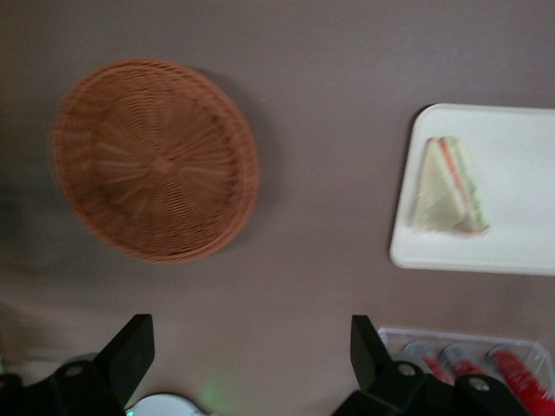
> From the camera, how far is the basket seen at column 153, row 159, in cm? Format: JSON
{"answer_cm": 50.7}
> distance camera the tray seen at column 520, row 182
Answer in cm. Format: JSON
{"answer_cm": 51.6}
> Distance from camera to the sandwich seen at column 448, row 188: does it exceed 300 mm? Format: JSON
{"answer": true}
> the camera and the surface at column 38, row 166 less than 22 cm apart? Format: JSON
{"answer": false}
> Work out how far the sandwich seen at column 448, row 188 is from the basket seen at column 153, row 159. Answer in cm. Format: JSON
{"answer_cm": 45.4}
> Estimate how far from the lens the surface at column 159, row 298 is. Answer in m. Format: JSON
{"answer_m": 0.615}
